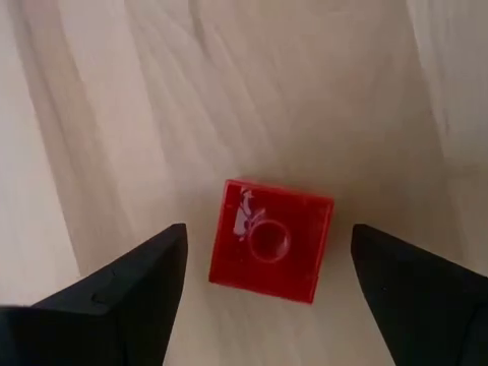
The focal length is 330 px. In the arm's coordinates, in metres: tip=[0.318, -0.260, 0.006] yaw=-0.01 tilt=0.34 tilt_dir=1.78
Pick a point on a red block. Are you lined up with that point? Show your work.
Red block: at (271, 242)
Going straight down, the gripper lands at: (268, 243)
Error right in the image ≈ 0.001 m
Error up in the image ≈ 0.003 m
Image right, in the arm's axes = (cos(yaw), sin(yaw)) = (cos(-0.01), sin(-0.01)) = (1.000, -0.010)
Image up, in the arm's axes = (-sin(yaw), cos(yaw)) = (0.010, 1.000)
Move = error right × image right + error up × image up = 0.001 × (1.000, -0.010) + 0.003 × (0.010, 1.000) = (0.001, 0.003) m
New position = tip + move = (0.318, -0.260) + (0.001, 0.003) = (0.319, -0.257) m
Distance to move = √(0.001² + 0.003²) = 0.003 m
Lined up (within 0.02 m)? 0.003 < 0.02, so yes
